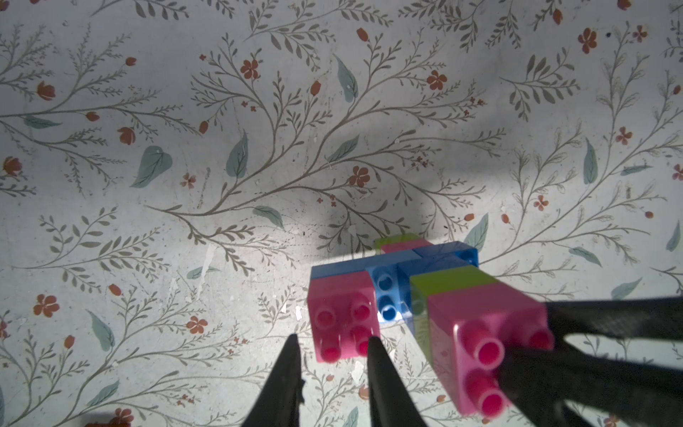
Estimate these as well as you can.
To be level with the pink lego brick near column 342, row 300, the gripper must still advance two centimetres.
